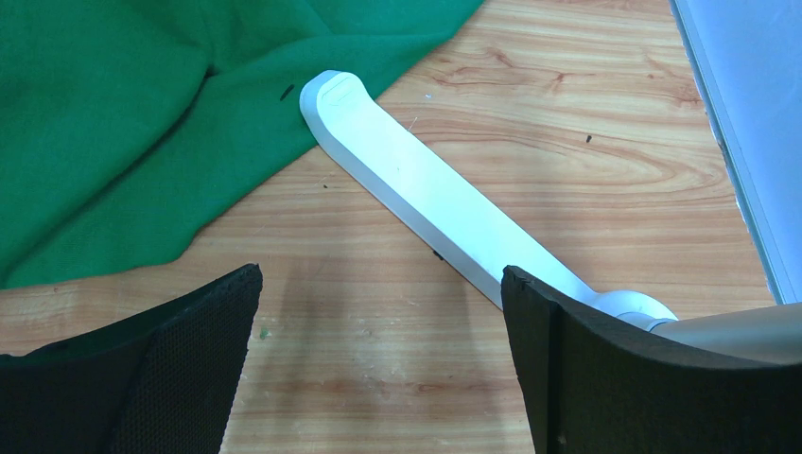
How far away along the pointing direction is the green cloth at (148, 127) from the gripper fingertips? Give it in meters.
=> 0.059m
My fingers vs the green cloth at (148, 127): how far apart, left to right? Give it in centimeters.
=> 9.8cm left
